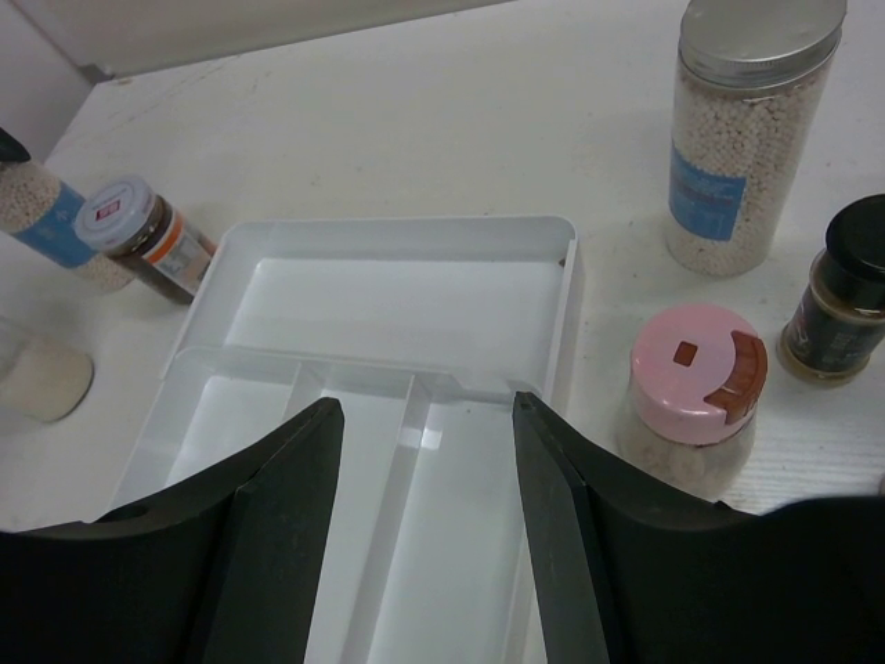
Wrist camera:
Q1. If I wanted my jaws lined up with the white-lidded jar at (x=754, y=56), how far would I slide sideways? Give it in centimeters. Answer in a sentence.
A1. I'd say 12.3 centimeters right.

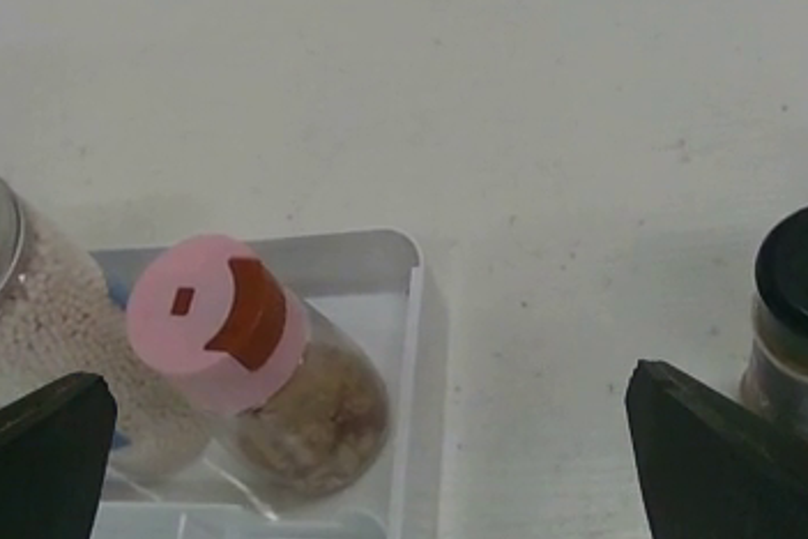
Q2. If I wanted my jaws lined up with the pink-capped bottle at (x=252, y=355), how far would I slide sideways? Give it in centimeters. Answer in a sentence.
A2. I'd say 3.7 centimeters left.

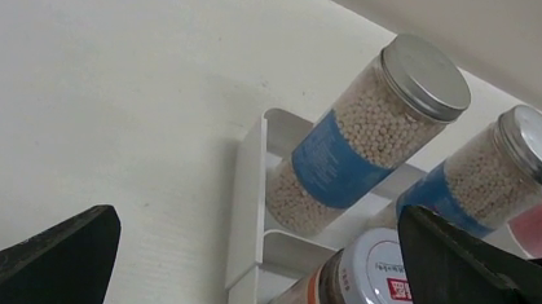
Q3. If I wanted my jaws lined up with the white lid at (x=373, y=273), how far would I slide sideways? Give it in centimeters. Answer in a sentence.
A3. I'd say 5.3 centimeters right.

